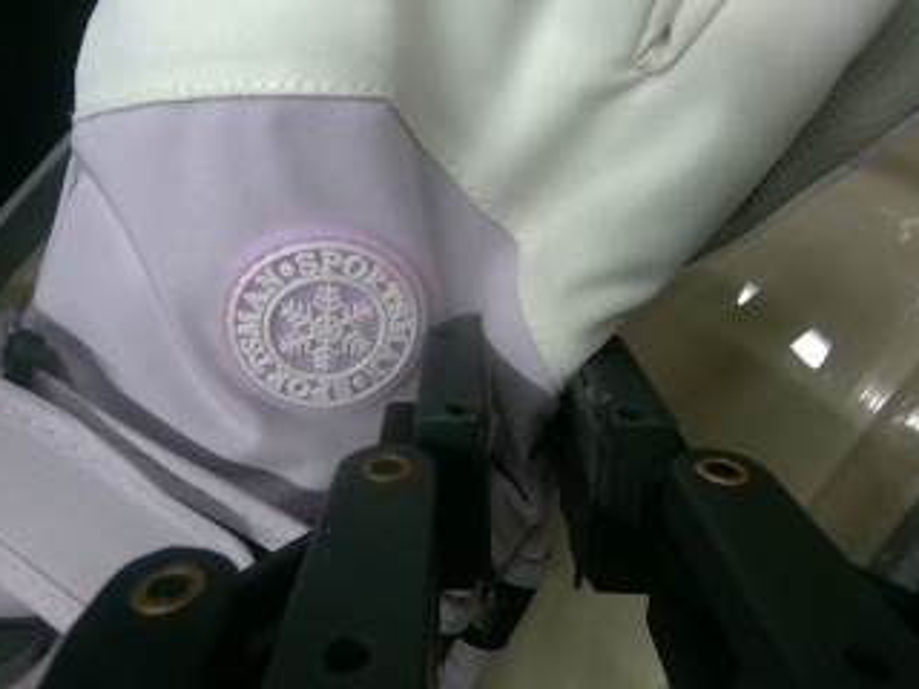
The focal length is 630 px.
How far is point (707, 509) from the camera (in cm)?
6.4
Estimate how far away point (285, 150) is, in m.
0.08
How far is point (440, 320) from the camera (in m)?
0.10
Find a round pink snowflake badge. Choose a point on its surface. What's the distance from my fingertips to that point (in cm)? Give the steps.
Where the fingertips would meet: pixel (504, 380), depth ≈ 11.2 cm
Round pink snowflake badge: pixel (325, 325), depth ≈ 9.2 cm
Ahead = object depth - fingertip depth = 9.2 - 11.2 = -2.0 cm
Right of the fingertips ≈ -2.8 cm
Down from the fingertips ≈ -0.9 cm
Total distance = √(ahead² + right² + down²) = √((-2.0)² + (-2.8)² + (-0.9)²) = 3.6 cm
